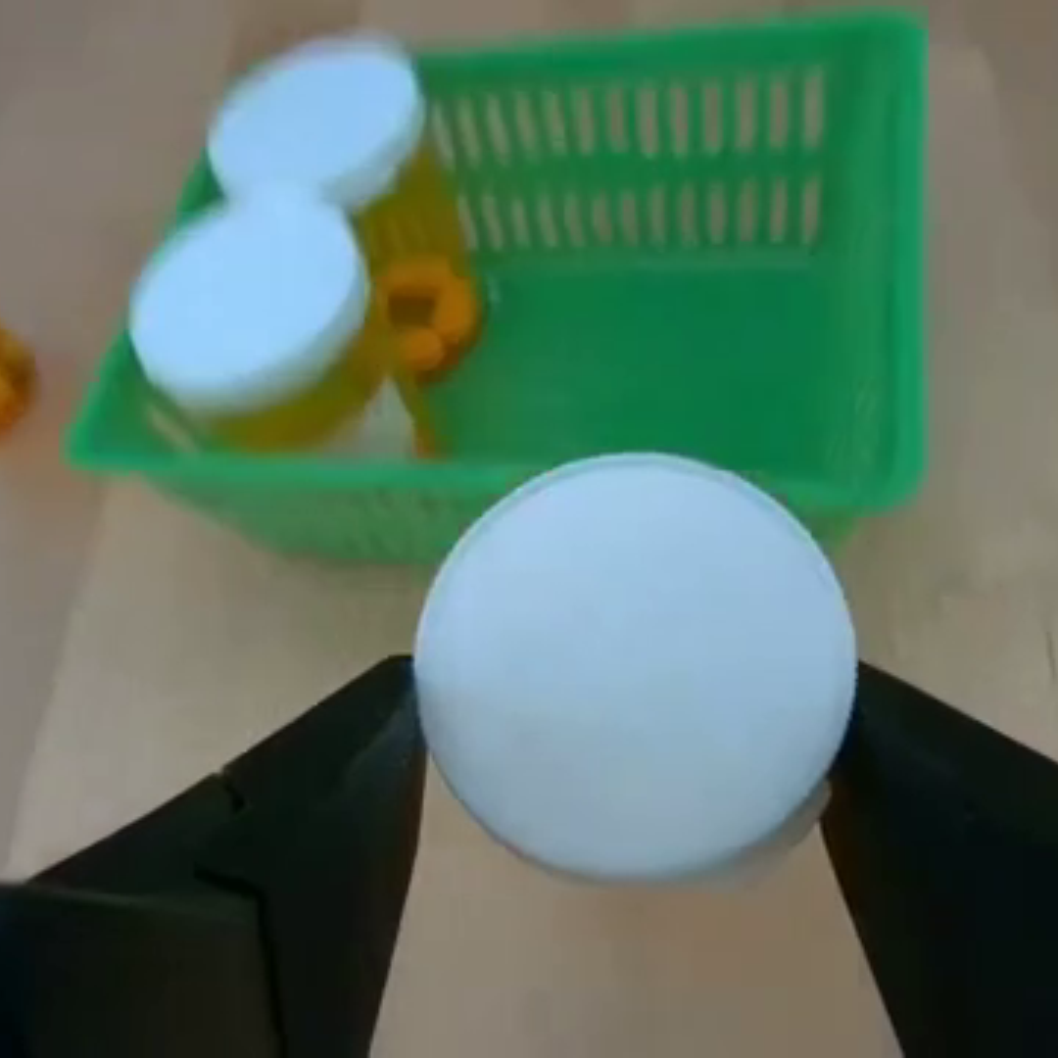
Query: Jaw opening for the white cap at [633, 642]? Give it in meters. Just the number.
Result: 0.044
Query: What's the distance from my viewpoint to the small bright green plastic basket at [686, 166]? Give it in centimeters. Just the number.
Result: 21.8
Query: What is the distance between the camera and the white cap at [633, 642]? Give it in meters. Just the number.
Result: 0.098
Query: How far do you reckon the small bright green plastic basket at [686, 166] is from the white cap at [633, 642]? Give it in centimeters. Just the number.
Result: 15.6
